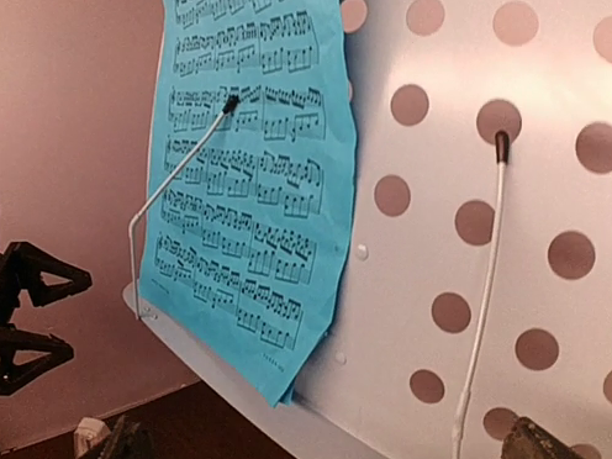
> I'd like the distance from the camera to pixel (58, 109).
approx. 63.9 cm
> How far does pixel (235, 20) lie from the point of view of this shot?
approx. 23.7 cm
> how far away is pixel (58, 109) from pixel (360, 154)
approx. 66.7 cm
